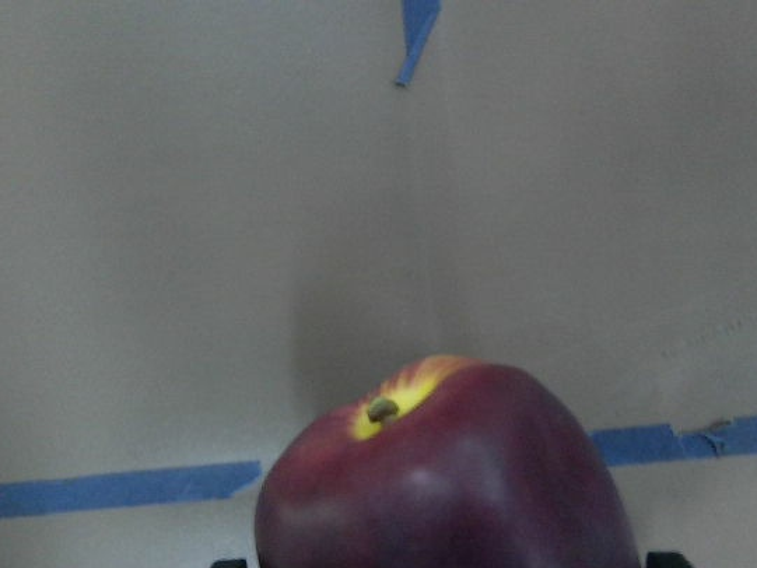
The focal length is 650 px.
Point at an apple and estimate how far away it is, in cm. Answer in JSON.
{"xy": [448, 518], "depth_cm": 12.3}
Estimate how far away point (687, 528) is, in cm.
17.2
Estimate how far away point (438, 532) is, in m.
0.12
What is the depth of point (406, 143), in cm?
17.1
